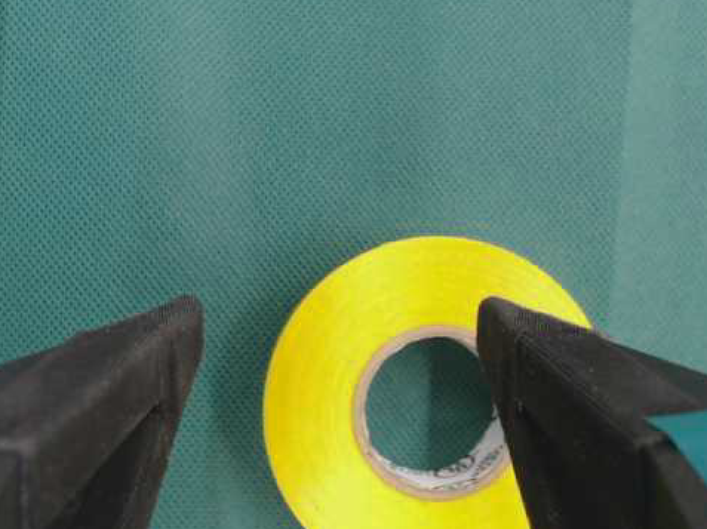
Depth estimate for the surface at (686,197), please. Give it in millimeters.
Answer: Depth: 231 mm.
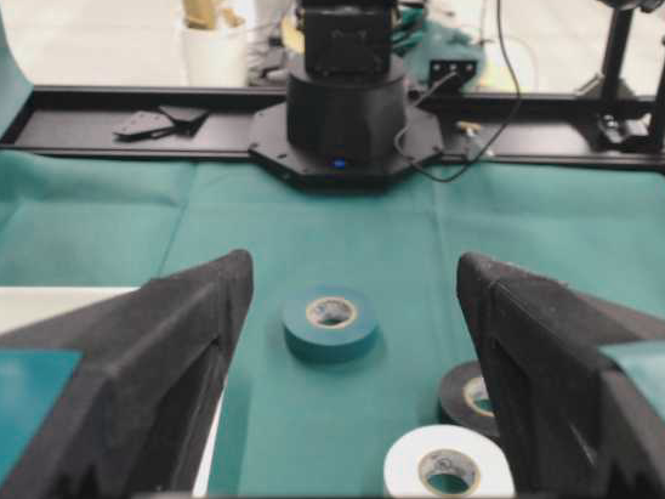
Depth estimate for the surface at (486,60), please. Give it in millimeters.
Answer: Depth: 1089 mm.
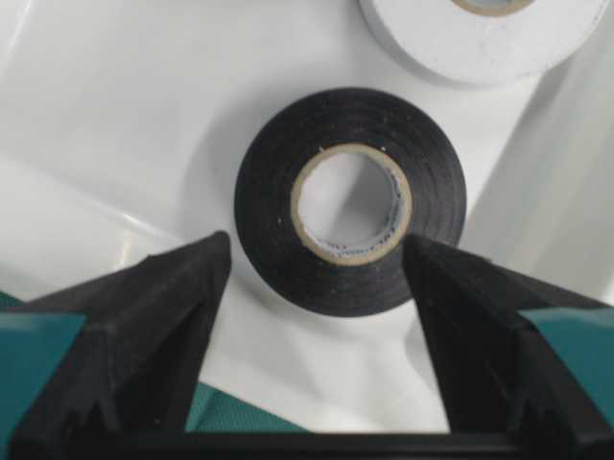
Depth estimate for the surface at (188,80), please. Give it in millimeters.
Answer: Depth: 197 mm.
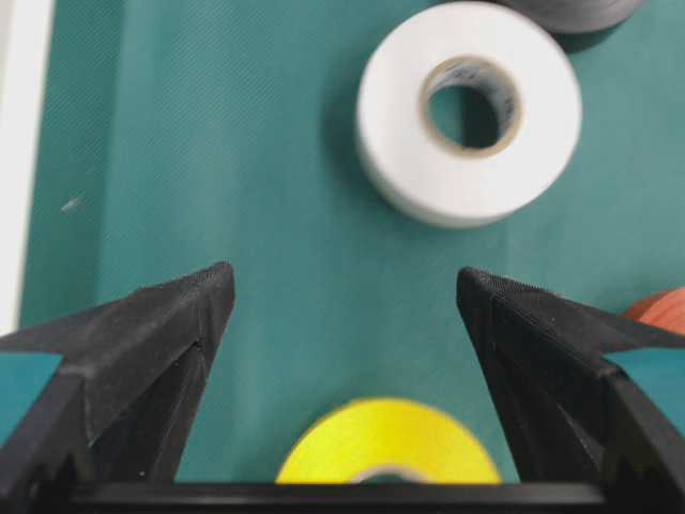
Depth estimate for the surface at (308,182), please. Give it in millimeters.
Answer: Depth: 243 mm.
